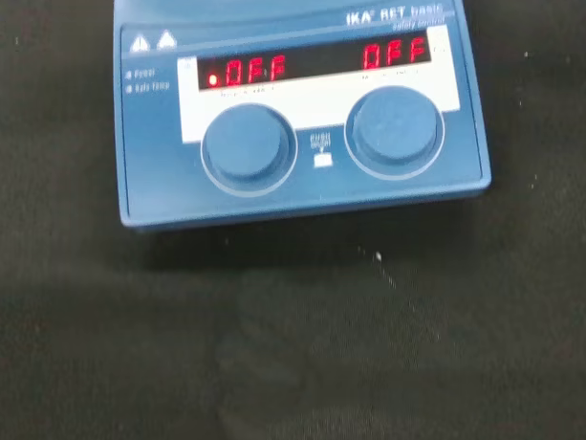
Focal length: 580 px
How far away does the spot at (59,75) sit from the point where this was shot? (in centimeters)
33.9

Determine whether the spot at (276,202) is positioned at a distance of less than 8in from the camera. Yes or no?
No.

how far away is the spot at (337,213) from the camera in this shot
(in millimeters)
271

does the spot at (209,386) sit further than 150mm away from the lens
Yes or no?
Yes.

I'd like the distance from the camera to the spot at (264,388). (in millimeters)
232

